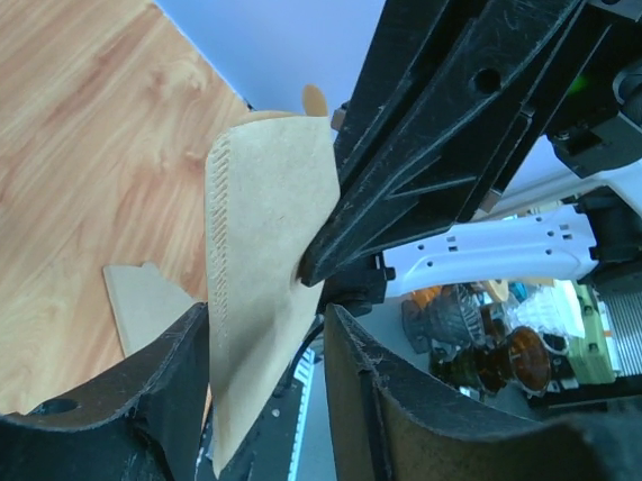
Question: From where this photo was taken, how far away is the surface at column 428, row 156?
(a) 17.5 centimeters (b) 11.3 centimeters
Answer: a

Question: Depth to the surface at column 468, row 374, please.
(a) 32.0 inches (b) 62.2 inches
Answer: a

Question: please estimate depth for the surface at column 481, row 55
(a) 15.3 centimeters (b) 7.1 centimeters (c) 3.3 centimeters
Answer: a

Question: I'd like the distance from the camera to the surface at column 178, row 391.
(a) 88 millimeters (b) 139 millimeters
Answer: a

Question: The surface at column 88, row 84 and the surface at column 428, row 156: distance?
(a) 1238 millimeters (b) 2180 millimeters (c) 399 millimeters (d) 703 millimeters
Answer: c

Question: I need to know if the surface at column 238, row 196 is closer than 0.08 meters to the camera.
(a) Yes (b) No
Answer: b

